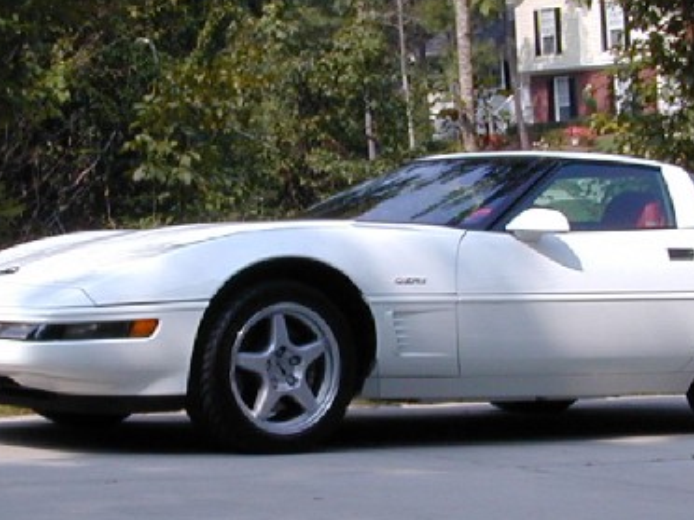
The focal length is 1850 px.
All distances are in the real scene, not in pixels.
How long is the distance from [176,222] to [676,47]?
5102mm

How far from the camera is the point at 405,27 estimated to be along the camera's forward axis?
59.0 m

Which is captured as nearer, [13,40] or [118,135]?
[13,40]

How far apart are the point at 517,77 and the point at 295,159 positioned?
4606 cm

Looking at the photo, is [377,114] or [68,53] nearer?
[68,53]

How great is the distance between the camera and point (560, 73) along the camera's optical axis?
64851 mm

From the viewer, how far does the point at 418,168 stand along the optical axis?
8795mm

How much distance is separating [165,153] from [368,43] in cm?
536

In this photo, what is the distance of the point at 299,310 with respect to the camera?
746 centimetres

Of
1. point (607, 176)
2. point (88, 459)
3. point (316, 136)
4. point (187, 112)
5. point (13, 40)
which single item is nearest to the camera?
point (88, 459)

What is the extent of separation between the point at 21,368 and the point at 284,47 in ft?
37.9

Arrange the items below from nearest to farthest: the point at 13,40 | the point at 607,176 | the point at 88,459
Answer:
the point at 88,459 < the point at 607,176 < the point at 13,40

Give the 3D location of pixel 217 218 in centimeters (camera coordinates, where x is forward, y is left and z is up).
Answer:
(1391, 97, 31)

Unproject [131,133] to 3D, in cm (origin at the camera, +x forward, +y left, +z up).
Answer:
(1479, 172, 101)

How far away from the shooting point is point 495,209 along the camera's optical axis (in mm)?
8136

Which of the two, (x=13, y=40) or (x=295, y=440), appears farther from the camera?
(x=13, y=40)

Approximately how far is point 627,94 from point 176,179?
5.02m

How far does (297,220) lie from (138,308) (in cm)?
121

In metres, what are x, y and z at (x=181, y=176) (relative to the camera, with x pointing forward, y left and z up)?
(13.32, 1.19, 0.60)

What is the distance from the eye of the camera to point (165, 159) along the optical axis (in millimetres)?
13572

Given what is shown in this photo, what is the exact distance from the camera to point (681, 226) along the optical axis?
861 cm

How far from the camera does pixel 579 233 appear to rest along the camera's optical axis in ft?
27.2

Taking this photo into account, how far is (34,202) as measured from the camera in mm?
14182
